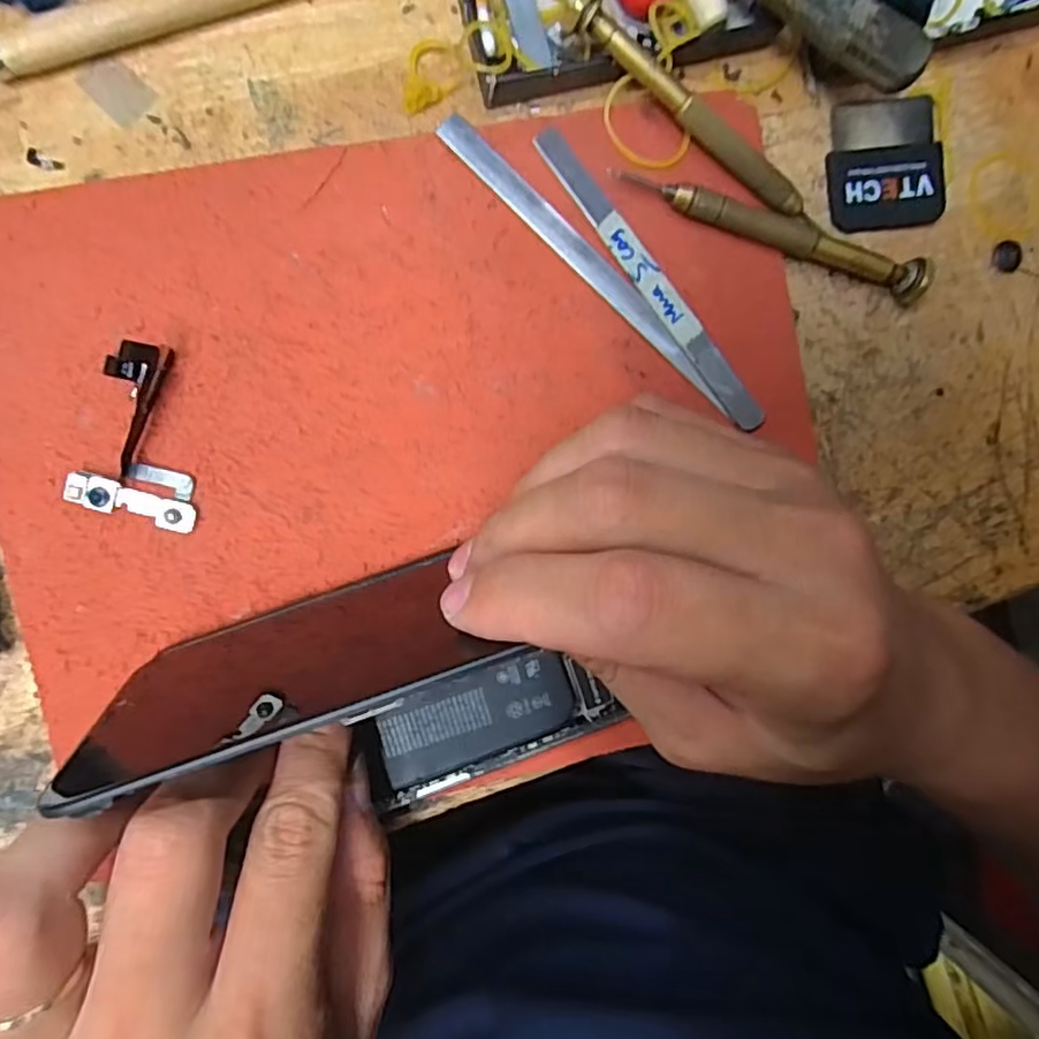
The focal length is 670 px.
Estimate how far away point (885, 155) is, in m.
0.222
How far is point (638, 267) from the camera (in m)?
0.209
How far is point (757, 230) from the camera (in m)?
0.210
